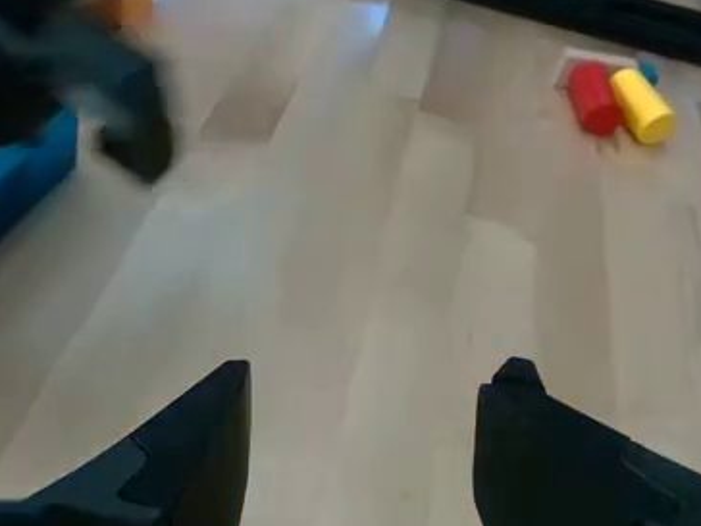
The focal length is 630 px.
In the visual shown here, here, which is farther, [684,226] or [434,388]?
[684,226]

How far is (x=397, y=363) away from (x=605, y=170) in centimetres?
25.4

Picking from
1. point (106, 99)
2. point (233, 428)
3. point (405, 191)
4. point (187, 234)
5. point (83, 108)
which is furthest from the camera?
point (405, 191)

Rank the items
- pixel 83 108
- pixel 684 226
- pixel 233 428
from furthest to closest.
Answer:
pixel 684 226 > pixel 83 108 > pixel 233 428

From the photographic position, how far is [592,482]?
0.068 m

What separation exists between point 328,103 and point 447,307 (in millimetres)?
193

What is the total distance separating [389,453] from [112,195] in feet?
0.723

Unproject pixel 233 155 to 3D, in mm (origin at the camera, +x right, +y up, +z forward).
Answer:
(-79, 72, 413)

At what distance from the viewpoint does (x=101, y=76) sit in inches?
6.25

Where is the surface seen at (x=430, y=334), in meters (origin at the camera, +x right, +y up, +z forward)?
(0.043, -0.040, 0.350)

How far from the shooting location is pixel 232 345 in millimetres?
316

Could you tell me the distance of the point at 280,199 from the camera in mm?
394

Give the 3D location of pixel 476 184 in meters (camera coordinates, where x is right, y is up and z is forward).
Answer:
(0.085, 0.054, 0.445)

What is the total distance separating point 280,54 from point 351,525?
1.208 feet

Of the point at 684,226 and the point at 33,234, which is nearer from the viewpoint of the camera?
the point at 33,234

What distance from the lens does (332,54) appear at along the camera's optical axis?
1.692 feet

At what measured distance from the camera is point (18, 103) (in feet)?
0.614

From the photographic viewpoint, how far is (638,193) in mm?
476

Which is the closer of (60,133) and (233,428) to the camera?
(233,428)

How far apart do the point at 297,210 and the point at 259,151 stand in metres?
0.060

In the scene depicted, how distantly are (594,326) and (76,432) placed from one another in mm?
291

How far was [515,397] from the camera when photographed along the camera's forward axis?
9.0 cm

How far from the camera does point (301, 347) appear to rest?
0.325 meters
